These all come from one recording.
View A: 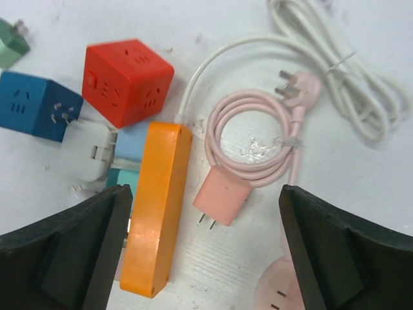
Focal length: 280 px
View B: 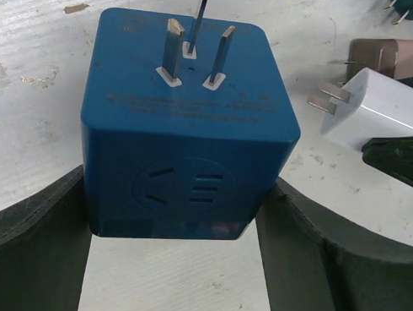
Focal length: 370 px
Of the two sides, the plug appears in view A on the left.
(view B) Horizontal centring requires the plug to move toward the left.
